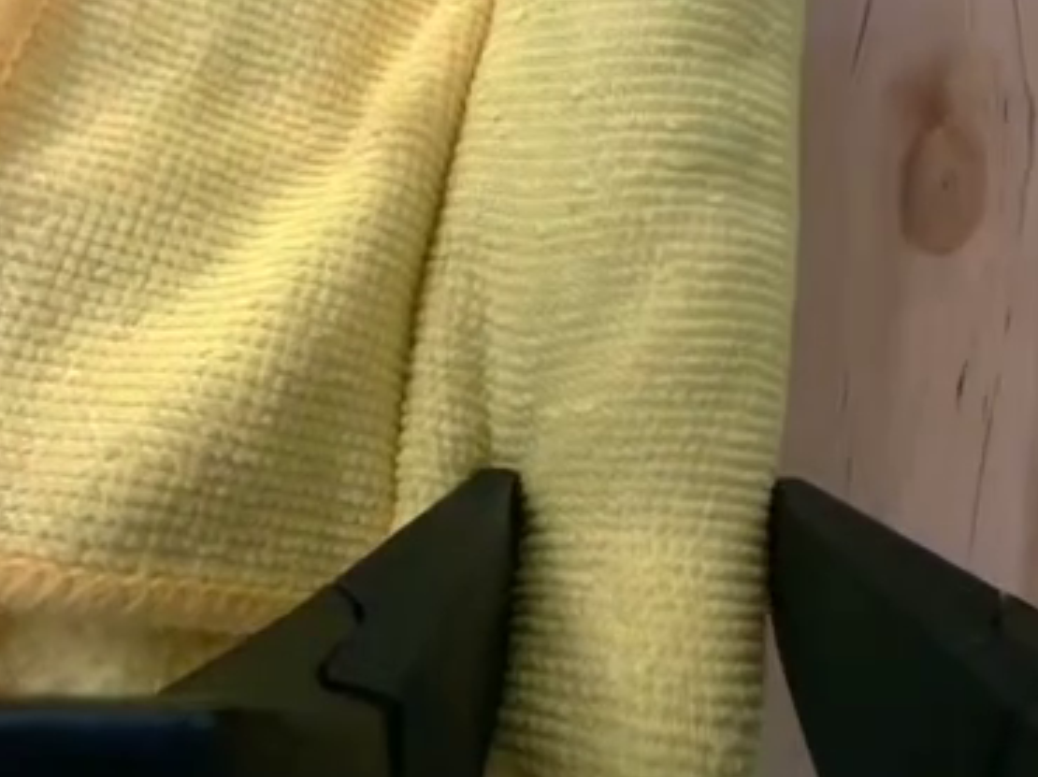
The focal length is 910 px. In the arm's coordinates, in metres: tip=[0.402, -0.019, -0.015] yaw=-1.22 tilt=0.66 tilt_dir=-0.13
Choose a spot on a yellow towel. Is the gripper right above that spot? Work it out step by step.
Yellow towel: pixel (643, 413)
Spot straight below the gripper: (652, 522)
Gap right in the image ≈ -0.007 m
Gap up in the image ≈ 0.010 m
Image right, in the arm's axes = (cos(yaw), sin(yaw)) = (cos(-1.22), sin(-1.22)) = (0.344, -0.939)
Image up, in the arm's axes = (-sin(yaw), cos(yaw)) = (0.939, 0.344)
Move = gap right × image right + gap up × image up = -0.007 × (0.344, -0.939) + 0.010 × (0.939, 0.344) = (0.007, 0.010) m
Target = tip + move = (0.402, -0.019) + (0.007, 0.010) = (0.409, -0.009) m
Distance to move = √(0.007² + 0.010²) = 0.012 m
Lined up (within 0.02 m)? 0.012 < 0.02, so yes
